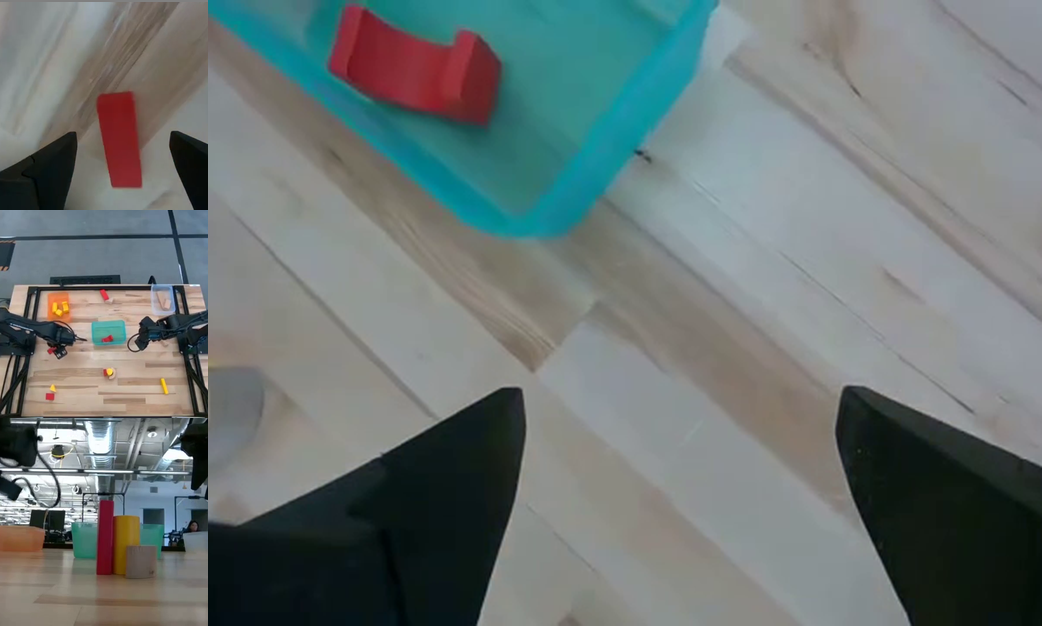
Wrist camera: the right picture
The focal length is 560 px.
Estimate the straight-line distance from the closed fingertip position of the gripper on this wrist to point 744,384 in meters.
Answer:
0.13

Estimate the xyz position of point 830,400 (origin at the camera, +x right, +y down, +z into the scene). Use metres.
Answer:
(0.084, 0.036, 0.227)

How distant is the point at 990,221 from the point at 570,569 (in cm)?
22.6

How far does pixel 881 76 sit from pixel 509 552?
0.26 meters

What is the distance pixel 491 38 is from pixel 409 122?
0.05 m

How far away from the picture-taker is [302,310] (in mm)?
263

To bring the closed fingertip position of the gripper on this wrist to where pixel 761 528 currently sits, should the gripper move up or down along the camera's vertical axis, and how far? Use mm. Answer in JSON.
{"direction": "down", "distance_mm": 69}

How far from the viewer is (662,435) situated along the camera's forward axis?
9.30 inches

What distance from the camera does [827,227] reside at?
0.758ft

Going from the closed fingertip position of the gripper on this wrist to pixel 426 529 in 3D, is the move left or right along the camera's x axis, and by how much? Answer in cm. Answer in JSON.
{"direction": "left", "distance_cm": 3.6}

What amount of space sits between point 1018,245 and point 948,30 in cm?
9.3

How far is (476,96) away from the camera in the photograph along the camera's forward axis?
0.773 feet

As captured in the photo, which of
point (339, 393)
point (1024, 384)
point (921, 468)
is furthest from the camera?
point (339, 393)

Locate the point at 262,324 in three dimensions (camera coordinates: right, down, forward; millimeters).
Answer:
(-171, 5, 265)

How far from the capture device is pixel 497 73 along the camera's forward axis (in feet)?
0.81

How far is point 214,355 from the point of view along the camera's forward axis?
0.27m

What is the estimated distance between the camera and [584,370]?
242mm

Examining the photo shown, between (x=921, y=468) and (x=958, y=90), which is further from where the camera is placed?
(x=958, y=90)

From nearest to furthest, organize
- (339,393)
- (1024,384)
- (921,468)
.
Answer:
(921,468) < (1024,384) < (339,393)

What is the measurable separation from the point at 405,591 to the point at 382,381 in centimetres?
21.1

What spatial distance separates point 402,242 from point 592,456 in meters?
0.13

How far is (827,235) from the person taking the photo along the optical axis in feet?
0.76

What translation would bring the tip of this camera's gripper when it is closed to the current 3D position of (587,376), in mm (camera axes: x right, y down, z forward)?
(-28, 8, 133)

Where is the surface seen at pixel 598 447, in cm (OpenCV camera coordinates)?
(-1.1, 5.8, 24.0)

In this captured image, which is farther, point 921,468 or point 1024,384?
point 1024,384

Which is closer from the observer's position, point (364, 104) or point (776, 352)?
point (776, 352)

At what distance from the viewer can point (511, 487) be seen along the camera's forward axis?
97 millimetres
